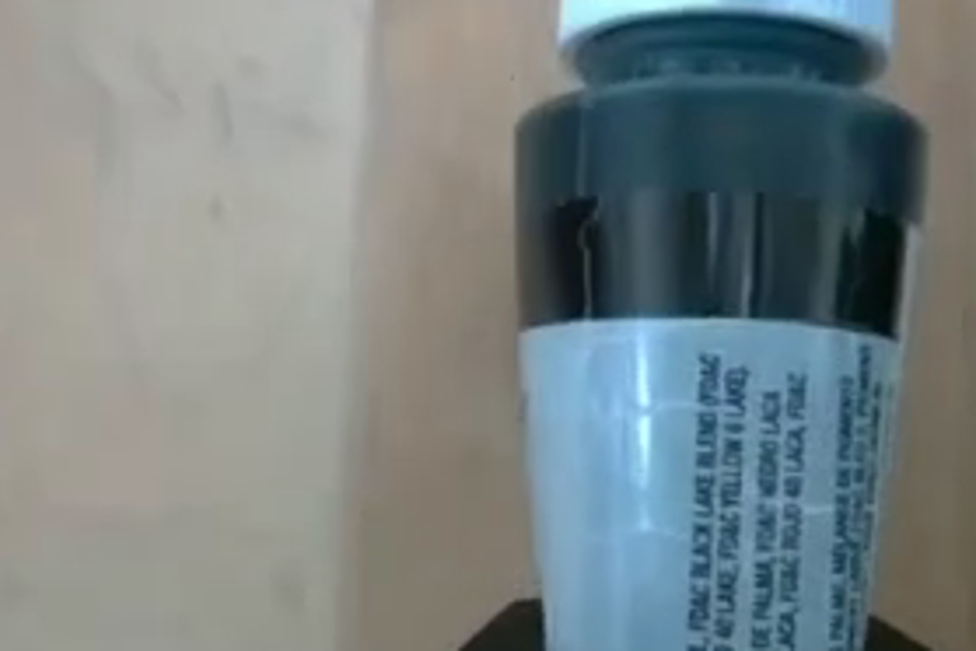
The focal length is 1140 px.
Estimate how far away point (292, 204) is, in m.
0.120
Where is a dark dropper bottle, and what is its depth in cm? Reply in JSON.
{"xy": [722, 169], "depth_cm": 7.5}
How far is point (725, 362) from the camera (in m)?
0.075
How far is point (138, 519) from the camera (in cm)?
11.6
